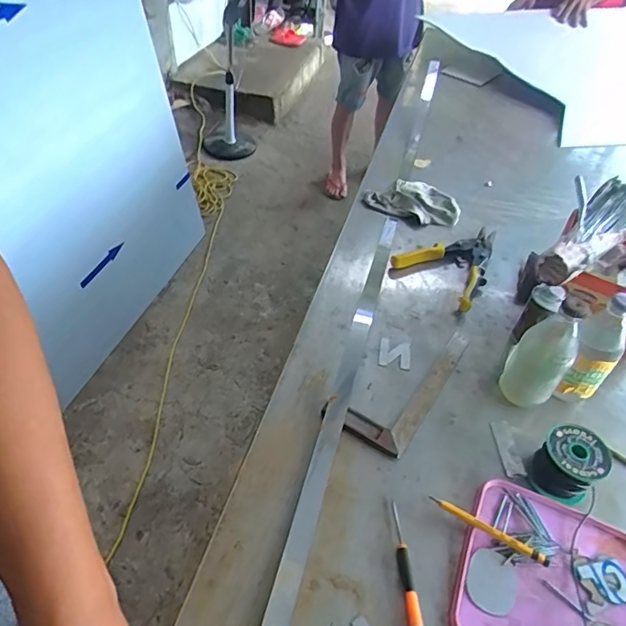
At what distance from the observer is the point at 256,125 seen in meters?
2.691

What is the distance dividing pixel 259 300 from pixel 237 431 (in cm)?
56.2

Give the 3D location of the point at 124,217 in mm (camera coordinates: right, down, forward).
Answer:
(-778, -395, 2054)

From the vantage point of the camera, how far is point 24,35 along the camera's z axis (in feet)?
6.126

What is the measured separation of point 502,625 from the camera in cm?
48.8

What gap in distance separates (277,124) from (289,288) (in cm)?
122.8

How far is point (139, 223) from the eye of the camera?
2.044 m

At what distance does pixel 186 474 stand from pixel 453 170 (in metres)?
1.052

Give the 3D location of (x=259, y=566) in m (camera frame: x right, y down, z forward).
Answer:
(-0.055, 0.261, 0.510)

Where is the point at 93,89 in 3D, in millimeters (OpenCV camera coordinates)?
(-834, -849, 1889)

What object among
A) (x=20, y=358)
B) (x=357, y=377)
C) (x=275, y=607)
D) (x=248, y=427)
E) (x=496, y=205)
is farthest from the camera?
(x=248, y=427)

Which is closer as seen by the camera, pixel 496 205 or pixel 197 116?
pixel 496 205

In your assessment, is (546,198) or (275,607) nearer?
(275,607)

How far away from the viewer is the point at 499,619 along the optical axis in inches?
19.33

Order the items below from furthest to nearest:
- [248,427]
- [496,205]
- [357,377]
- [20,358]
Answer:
1. [248,427]
2. [496,205]
3. [357,377]
4. [20,358]

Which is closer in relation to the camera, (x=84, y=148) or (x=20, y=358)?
(x=20, y=358)

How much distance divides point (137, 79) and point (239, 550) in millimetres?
1790

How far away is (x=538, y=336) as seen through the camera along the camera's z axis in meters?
0.630

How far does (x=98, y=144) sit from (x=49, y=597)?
202.6 cm

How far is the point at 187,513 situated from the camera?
4.258 ft

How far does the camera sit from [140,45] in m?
1.750

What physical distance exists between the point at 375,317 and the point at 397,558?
0.377m

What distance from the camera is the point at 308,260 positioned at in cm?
202.7
